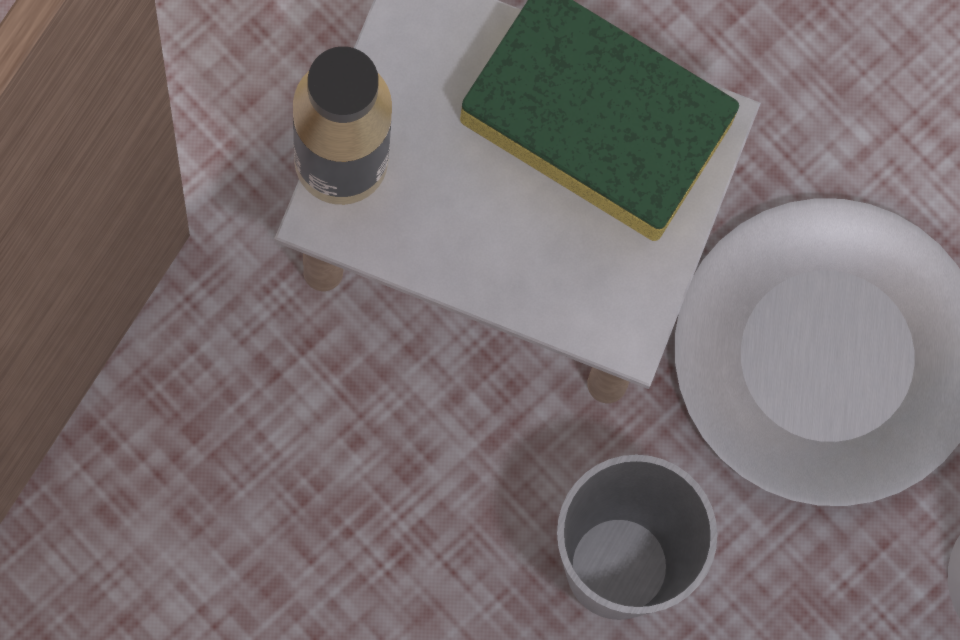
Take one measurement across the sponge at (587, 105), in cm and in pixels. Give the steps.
Real size ≈ 10.8 cm
Edges: (496, 49), (700, 174)
Apparent size = √((700 - 496)² + (174 - 49)²) = 239 px
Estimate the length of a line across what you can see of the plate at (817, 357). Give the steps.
Real size ≈ 14.8 cm
Edges: (817, 198), (817, 504)
Apparent size = 504 - 198 = 306 px
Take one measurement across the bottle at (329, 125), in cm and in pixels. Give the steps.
Real size ≈ 4.2 cm
Edges: (293, 125), (390, 125)
Apparent size = 390 - 293 = 97 px
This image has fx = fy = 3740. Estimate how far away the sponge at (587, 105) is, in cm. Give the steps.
Distance from the camera = focal length · real size / apparent size = 3740 · 10.8 / 239 = 169.0 cm
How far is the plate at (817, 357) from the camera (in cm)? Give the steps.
Distance from the camera = focal length · real size / apparent size = 3740 · 14.8 / 306 = 180.9 cm
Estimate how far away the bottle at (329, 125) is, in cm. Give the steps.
Distance from the camera = focal length · real size / apparent size = 3740 · 4.2 / 97 = 161.9 cm
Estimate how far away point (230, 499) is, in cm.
177.3
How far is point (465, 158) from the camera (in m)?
1.709
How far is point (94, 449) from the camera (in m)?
1.775
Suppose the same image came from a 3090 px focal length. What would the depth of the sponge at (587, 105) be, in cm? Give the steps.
Distance from the camera = focal length · real size / apparent size = 3090 · 10.8 / 239 = 139.6 cm
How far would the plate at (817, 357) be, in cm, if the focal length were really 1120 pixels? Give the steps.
Distance from the camera = focal length · real size / apparent size = 1120 · 14.8 / 306 = 54.2 cm
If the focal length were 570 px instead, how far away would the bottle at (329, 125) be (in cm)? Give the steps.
Distance from the camera = focal length · real size / apparent size = 570 · 4.2 / 97 = 24.7 cm
